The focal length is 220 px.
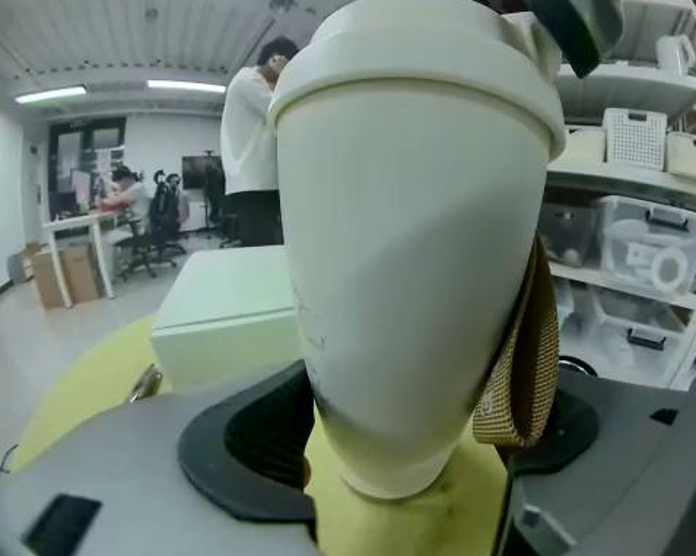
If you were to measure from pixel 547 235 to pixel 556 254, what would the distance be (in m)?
0.090

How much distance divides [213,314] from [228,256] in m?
0.177

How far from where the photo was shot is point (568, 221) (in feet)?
1.896

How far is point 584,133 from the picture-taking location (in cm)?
43.4

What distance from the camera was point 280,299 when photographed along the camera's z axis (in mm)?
192

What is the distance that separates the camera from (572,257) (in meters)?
0.599

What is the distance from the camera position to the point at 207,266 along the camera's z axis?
0.269m

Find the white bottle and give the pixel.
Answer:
(415, 232)

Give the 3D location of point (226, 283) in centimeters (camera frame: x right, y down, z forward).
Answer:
(-12.4, 0.8, 22.0)

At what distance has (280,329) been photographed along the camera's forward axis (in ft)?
0.569

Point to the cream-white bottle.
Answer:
(407, 276)

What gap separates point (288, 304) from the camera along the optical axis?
184 millimetres

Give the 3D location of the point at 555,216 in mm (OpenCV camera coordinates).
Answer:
(817, -229, 617)

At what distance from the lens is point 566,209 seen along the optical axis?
0.562 metres

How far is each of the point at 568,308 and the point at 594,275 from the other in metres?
0.177
